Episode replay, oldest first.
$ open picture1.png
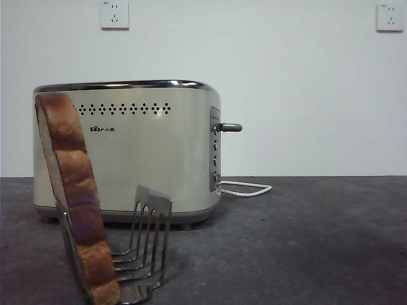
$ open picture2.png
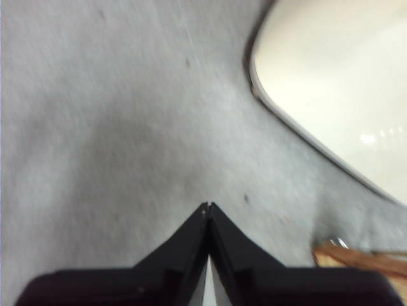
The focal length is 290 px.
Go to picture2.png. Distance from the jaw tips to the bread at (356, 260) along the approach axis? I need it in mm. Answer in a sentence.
The forward offset of the bread at (356, 260) from the gripper's fingertips along the approach axis is 65 millimeters.

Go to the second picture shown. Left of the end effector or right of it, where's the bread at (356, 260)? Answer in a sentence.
In the photo, the bread at (356, 260) is found to the right of the gripper.

